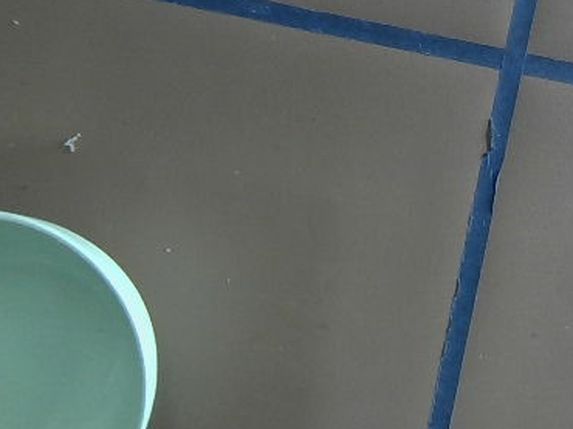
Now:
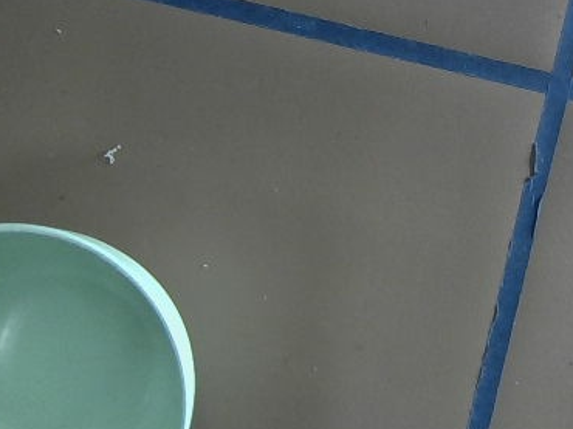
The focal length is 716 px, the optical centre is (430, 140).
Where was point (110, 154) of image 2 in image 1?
[70, 142]
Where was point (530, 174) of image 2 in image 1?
[487, 149]
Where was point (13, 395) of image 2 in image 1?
out of view
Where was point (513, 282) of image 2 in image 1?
[474, 256]
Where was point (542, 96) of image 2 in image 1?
[497, 72]
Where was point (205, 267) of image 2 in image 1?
[168, 251]
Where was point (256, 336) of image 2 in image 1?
[220, 318]
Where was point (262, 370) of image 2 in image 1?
[228, 352]
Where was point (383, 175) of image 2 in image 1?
[341, 155]
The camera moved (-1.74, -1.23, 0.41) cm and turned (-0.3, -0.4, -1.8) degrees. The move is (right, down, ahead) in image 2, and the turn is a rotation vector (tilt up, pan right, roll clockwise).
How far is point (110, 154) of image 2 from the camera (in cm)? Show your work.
Same point in image 1: (70, 142)
Lens distortion: small
With the camera's turn undone = (70, 142) rotated by (0.3, 0.4, 1.8) degrees = (76, 127)
Shift in x = 76 - 110 = -34 px
Pixels from centre = 76 - 430 = -354 px
Depth = (focal length * move right - pixels from centre * move ahead) / shift = (716 * (-1.74) - (-354) * 0.41) / (-34) = (-1245.84 - (-145.14)) / (-34) = -1100.7 / (-34) = 32.4 cm
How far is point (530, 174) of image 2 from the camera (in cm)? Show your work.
Same point in image 1: (487, 149)
Lens distortion: small
With the camera's turn undone = (487, 149) rotated by (0.3, 0.4, 1.8) degrees = (492, 147)
Shift in x = 492 - 530 = -38 px
Pixels from centre = 492 - 430 = 62 px
Depth = (focal length * move right - pixels from centre * move ahead) / shift = (716 * (-1.74) - 62 * 0.41) / (-38) = (-1245.84 - 25.42) / (-38) = -1271.26 / (-38) = 33.5 cm
